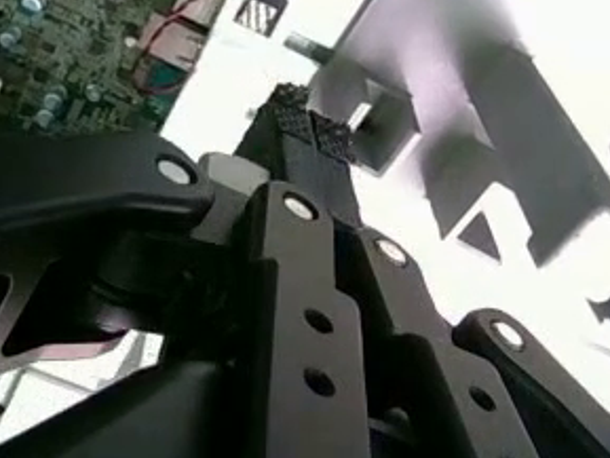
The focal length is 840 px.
**Okay, the surface at (x=311, y=123) versus the surface at (x=127, y=165): which one's closer to the camera?**
surface at (x=127, y=165)

**Tell me whether the surface at (x=338, y=442) is closer to the camera than the surface at (x=34, y=144). Reply YES or NO.**
YES

**Give me the depth of the surface at (x=36, y=117). In cm, please. Leave out the unit.**
35.9

**Estimate the distance between the camera and the surface at (x=93, y=250). In cm, please. Leave out the unit.**
10.4

**distance from camera to the surface at (x=505, y=220)? In cm, please. Leave out the unit.**
42.6

